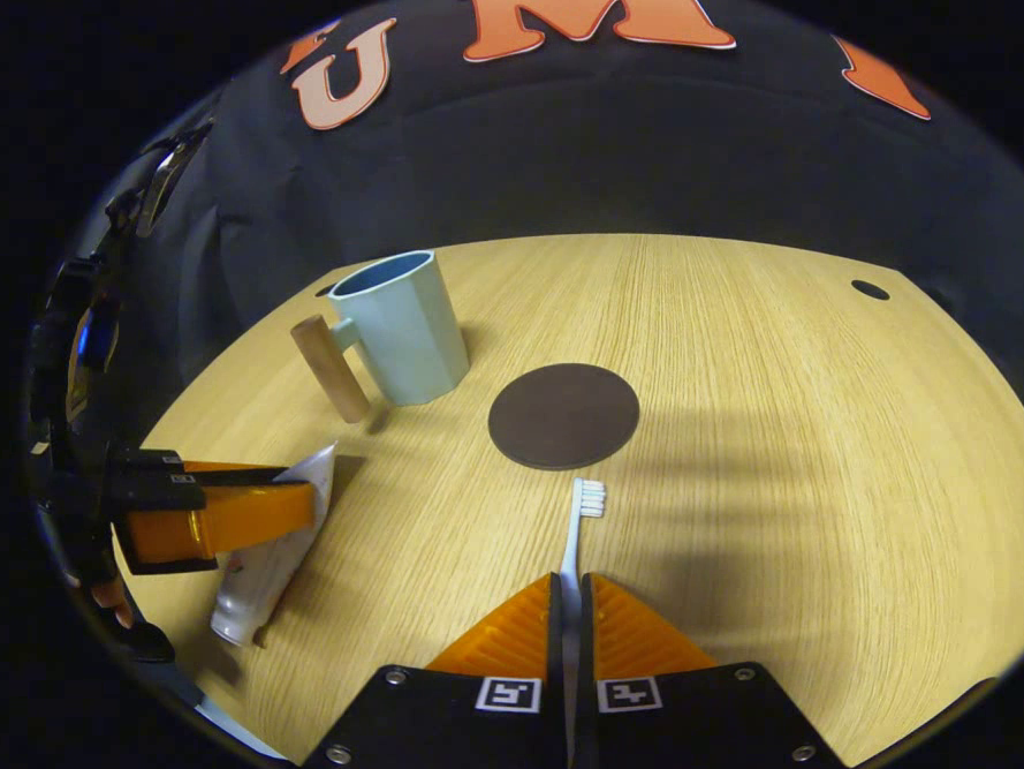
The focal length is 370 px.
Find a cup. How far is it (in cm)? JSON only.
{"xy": [391, 299], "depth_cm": 16.8}
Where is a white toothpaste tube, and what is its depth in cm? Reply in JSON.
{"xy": [272, 558], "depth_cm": 13.0}
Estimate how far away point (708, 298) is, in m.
0.295
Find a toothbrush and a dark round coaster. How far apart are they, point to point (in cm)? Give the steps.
Toothbrush: at (590, 495), depth ≈ 16.7 cm
Dark round coaster: at (564, 411), depth ≈ 21.1 cm
Difference across the image ≈ 4.7 cm
Depth difference = 21.1 - 16.7 = 4.4 cm
Straight-line distance = sqrt(difference across the image^2 + depth difference^2) = sqrt(4.7^2 + 4.4^2) = 6.4 cm
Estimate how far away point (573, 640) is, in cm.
10.9
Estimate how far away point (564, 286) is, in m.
0.339
